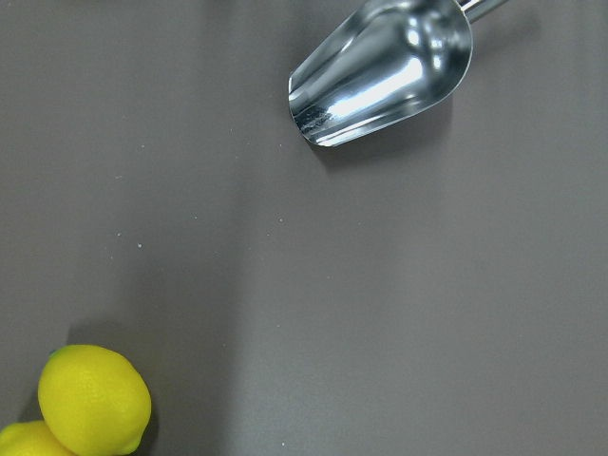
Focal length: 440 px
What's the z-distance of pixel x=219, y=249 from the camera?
36.4cm.

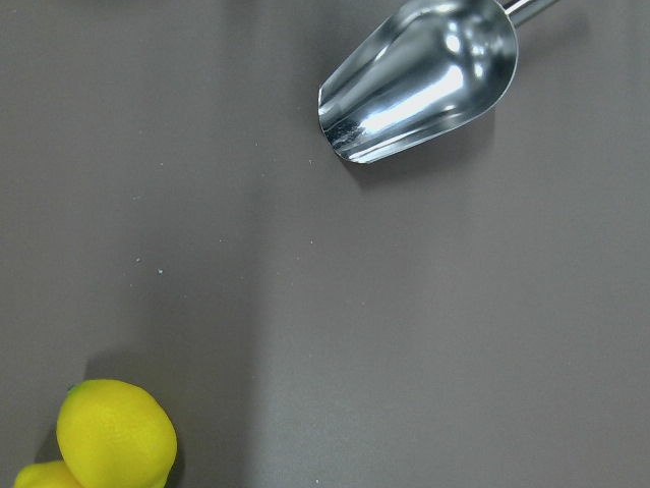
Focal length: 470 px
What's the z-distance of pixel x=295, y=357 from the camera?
36.2cm.

